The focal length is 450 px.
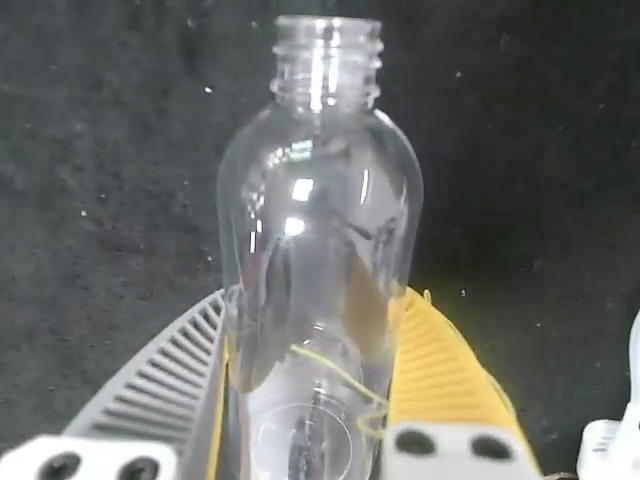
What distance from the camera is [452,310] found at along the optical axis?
5.50 inches

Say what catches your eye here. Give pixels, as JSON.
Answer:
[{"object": "clear held bottle", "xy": [320, 190]}]

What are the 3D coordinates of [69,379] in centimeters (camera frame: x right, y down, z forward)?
(-7.9, 4.8, 15.2)

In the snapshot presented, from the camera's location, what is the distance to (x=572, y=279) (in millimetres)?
134

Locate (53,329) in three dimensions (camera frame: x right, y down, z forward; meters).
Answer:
(-0.080, 0.030, 0.144)

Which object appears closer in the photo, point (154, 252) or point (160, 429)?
point (160, 429)

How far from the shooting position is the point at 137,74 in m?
0.112

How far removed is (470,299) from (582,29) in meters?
0.076

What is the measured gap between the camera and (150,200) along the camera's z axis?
0.413 ft

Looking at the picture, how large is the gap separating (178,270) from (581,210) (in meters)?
0.115

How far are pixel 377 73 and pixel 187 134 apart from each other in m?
0.051

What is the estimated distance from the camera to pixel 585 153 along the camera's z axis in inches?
4.68

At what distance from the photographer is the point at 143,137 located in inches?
4.67

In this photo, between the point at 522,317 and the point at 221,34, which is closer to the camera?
the point at 221,34

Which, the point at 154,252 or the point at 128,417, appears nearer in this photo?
the point at 128,417

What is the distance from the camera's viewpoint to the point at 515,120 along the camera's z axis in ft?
0.380

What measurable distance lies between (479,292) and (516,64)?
0.064 meters

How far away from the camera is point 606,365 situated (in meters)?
0.147
